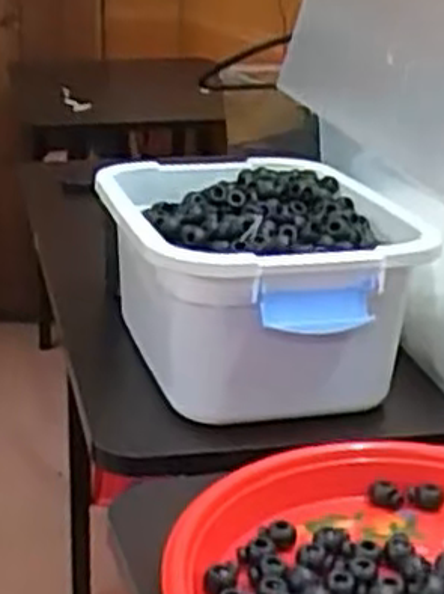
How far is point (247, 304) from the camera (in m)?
0.633
